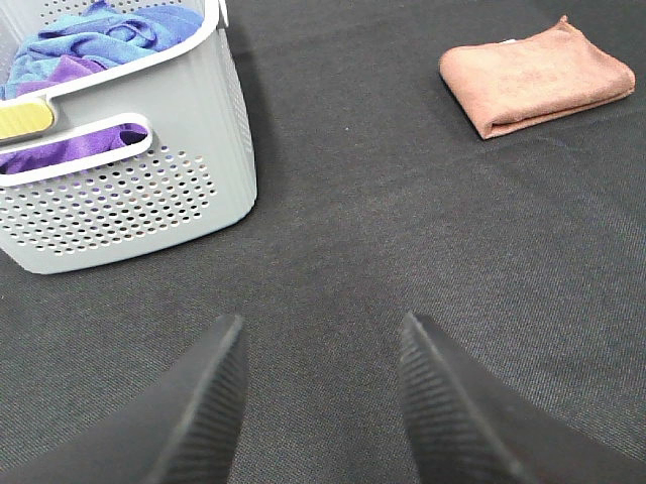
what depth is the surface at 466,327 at 38.4 cm.
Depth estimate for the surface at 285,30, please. 70.0 cm.
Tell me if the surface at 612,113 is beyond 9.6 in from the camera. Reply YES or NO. YES.
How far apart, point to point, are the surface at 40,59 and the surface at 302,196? 31.2 cm.
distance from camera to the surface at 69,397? 38.6 cm.
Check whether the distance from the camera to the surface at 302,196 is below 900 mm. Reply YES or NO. YES.
